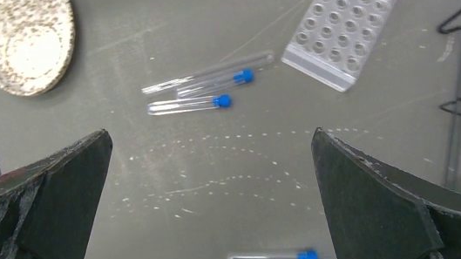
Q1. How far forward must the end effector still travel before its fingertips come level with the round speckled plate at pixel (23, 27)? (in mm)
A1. 230 millimeters

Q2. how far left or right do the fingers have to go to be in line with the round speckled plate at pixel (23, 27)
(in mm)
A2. left 221 millimeters

